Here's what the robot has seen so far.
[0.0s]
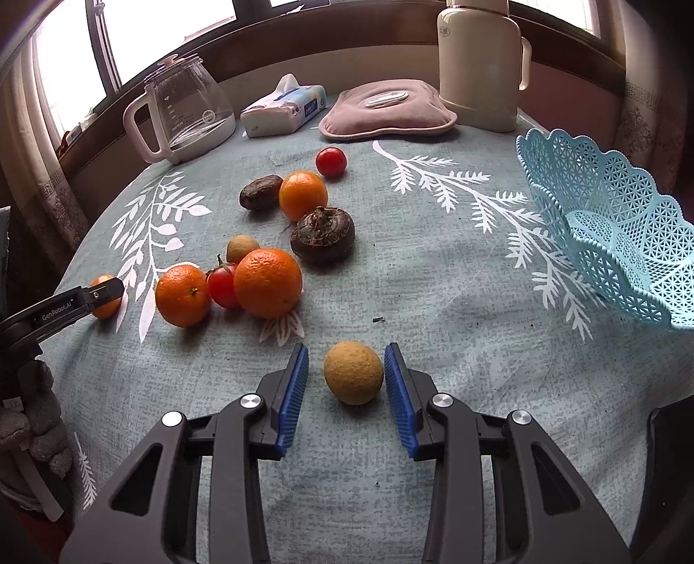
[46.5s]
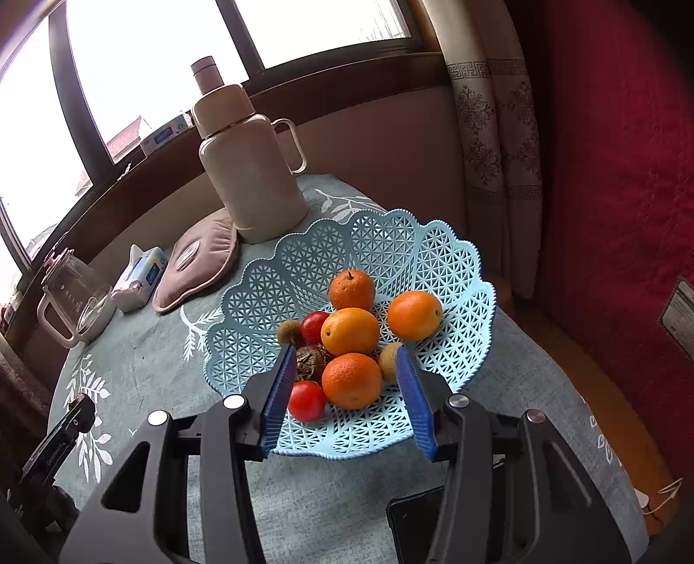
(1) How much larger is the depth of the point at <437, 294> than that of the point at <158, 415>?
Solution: ~14.3 cm
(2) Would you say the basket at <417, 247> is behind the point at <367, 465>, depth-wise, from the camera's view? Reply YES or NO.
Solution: YES
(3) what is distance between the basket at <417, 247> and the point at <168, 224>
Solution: ~60.2 cm
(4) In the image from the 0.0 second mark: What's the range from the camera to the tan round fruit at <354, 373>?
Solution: ~10.4 cm
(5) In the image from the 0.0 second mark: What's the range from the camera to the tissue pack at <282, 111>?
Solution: ~31.2 cm
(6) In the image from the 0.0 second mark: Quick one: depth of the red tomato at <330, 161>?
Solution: ~22.7 cm
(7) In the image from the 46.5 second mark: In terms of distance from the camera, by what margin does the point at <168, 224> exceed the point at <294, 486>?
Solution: ~40.1 cm
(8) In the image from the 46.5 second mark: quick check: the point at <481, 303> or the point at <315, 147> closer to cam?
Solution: the point at <481, 303>
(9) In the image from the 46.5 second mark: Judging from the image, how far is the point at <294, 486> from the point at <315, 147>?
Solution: ~66.0 cm
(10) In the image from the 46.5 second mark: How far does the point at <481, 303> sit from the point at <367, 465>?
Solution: ~12.6 cm
